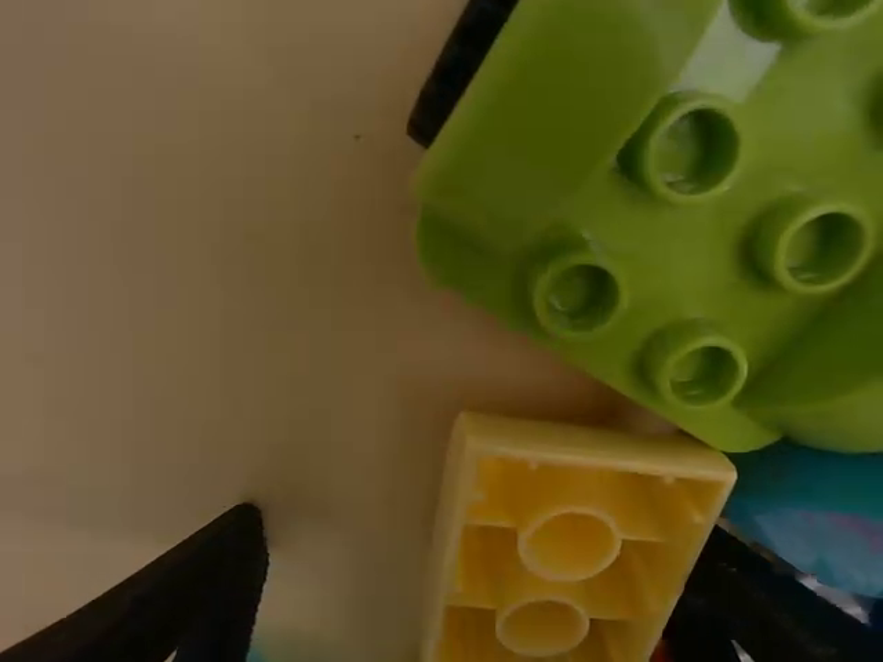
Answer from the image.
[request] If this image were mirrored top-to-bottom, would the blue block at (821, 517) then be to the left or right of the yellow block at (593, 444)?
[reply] right
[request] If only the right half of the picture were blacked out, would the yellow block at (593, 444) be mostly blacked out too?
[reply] yes
